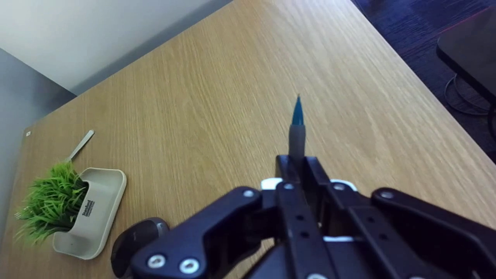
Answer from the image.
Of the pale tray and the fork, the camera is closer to the pale tray.
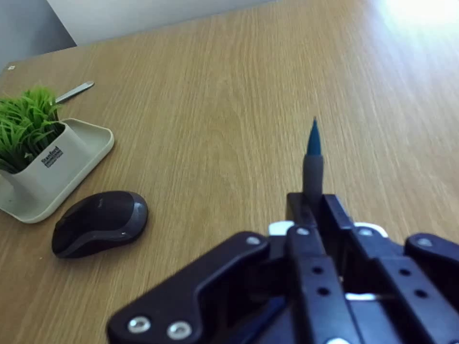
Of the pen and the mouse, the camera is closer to the pen.
